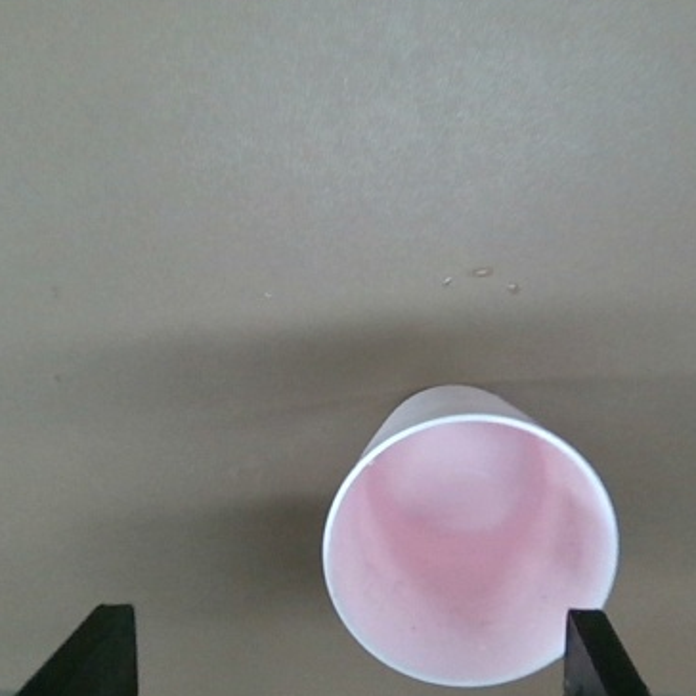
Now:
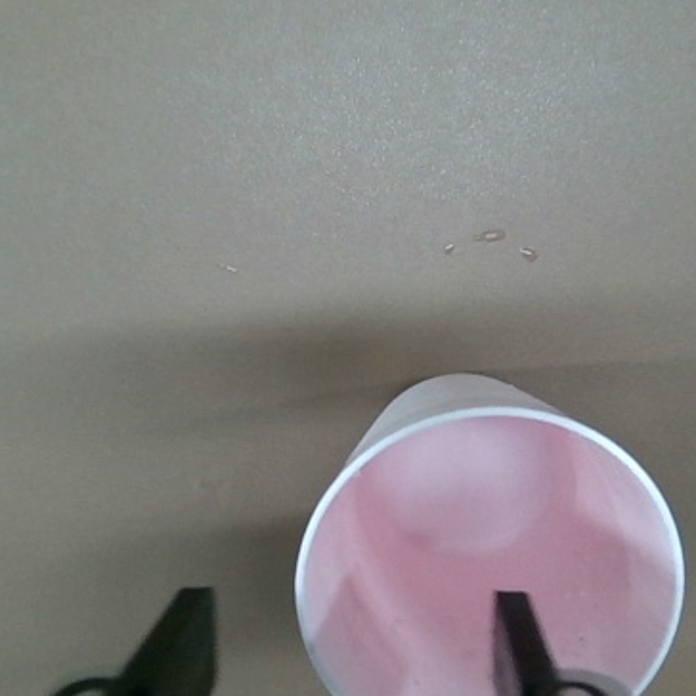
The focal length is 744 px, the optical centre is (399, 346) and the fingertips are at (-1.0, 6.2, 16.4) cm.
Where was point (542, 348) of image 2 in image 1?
[525, 364]
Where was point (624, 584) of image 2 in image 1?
[577, 557]
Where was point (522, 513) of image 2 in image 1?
[503, 501]
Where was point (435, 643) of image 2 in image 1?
[429, 599]
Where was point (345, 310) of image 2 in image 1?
[359, 330]
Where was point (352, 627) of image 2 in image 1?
[366, 587]
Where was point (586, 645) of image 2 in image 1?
[546, 601]
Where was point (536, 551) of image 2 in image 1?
[513, 531]
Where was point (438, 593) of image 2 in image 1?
[433, 561]
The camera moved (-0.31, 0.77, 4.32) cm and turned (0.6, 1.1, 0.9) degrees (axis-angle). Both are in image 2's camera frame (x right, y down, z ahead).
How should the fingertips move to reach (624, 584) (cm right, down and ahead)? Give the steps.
In image 1: (577, 557)
Lens distortion: small
Corrected for the turn = (577, 557) rotated by (-0.6, -1.1, -0.9) degrees = (566, 562)
Shift in x = 566 - 624 = -58 px
Pixels from centre = 566 - 399 = 167 px
Depth = (focal length * move right - pixels from centre * move ahead) / shift = (744 * (-0.31) - 167 * 4.32) / (-58) = (-230.64 - 721.44) / (-58) = -952.08 / (-58) = 16.4 cm
Right of the camera = (x - centre x) * depth / focal length = (624 - 399) * 16.4 / 744 = 5.0 cm
Down from the camera = (y - centre y) * depth / focal length = (584 - 346) * 16.4 / 744 = 5.2 cm
From the fingertips = (right, down, depth) - fingertips = (5.0, 5.2, 16.4) - (-1.0, 6.2, 16.4) = (6.0, -1.0, 0.0) cm
Between the fingers? no
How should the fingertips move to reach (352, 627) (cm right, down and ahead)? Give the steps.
In image 1: (366, 587)
Lens distortion: small
Corrected for the turn = (366, 587) rotated by (-0.6, -1.1, -0.9) degrees = (355, 596)
Shift in y = 596 - 627 = -31 px
Pixels from centre = 596 - 346 = 250 px
Depth = (focal length * move down - pixels from centre * move ahead) / shift = (744 * 0.77 - 250 * 4.32) / (-31) = (572.88 - 1080) / (-31) = -507.12 / (-31) = 16.4 cm
Right of the camera = (x - centre x) * depth / focal length = (352 - 399) * 16.4 / 744 = -1.0 cm
Down from the camera = (y - centre y) * depth / focal length = (627 - 346) * 16.4 / 744 = 6.2 cm
From the fingertips = (right, down, depth) - fingertips = (-1.0, 6.2, 16.4) - (-1.0, 6.2, 16.4) = (0.0, 0.0, 0.0) cm
Between the fingers? yes
